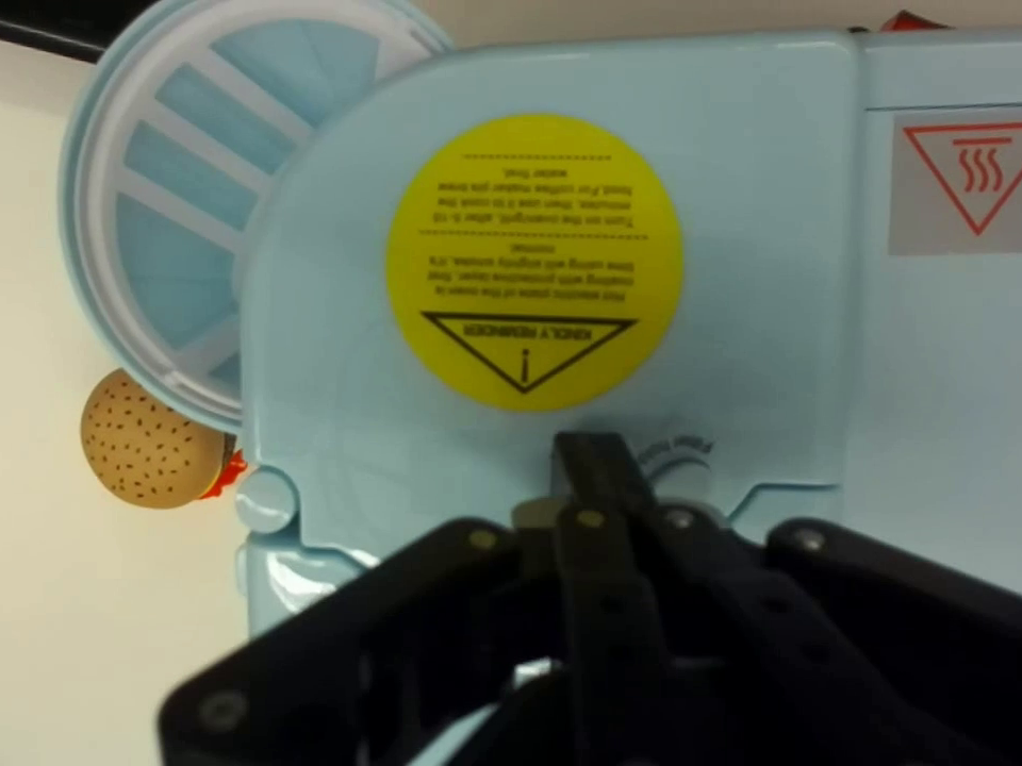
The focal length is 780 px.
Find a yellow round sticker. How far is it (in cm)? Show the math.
Position in the image: (532, 262)
Edges: (533, 115), (533, 411)
Size in the image = 411 - 115 = 296 px
True size ~ 6.5 cm
Distance = focal length * true size / size in the image = 780 * 6.5 / 296 = 17.1 cm
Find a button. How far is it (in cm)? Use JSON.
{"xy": [680, 480], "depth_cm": 17.3}
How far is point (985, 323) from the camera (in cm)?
17.1
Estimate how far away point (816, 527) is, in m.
0.121
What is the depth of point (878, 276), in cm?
17.1
